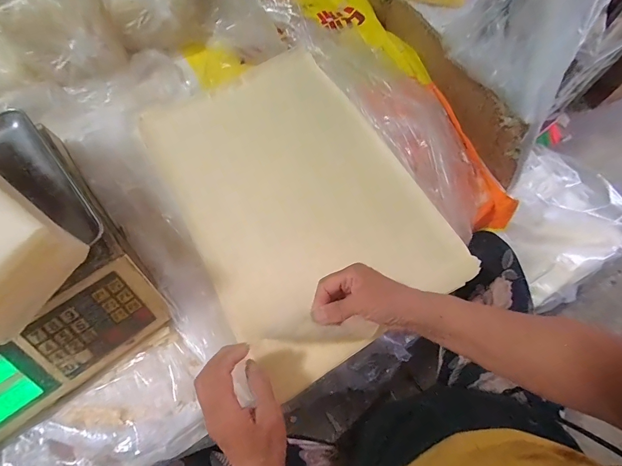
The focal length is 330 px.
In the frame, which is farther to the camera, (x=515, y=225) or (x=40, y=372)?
(x=515, y=225)

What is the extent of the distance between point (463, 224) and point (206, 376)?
16.02 inches

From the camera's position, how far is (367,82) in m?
0.58

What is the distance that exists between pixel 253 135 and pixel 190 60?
182 millimetres

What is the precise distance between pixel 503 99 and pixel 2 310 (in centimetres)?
62.0

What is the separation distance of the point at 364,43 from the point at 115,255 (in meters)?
0.58

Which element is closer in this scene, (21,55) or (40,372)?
(40,372)

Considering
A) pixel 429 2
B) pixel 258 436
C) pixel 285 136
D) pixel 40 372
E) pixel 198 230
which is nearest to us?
pixel 258 436

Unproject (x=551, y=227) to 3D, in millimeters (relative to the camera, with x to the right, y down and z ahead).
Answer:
(595, -14, 827)

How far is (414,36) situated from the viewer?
23.28 inches

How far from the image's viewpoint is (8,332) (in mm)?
310

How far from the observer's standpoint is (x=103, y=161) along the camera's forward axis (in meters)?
0.49

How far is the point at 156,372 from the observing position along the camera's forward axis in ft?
1.30

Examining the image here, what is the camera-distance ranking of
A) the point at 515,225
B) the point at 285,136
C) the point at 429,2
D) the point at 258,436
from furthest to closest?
1. the point at 515,225
2. the point at 429,2
3. the point at 285,136
4. the point at 258,436

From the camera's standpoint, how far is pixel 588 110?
133.5 cm

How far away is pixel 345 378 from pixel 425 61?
548mm

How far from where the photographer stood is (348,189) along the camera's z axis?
51.6 cm

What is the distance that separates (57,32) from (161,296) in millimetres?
423

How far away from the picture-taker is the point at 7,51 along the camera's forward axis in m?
0.49

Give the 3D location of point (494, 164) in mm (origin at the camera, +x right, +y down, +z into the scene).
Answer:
(304, -113, 553)

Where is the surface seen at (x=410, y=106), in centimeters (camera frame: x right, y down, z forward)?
(16.5, -20.9, 55.4)

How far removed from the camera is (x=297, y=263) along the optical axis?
0.47 metres

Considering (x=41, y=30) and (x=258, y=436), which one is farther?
(x=41, y=30)
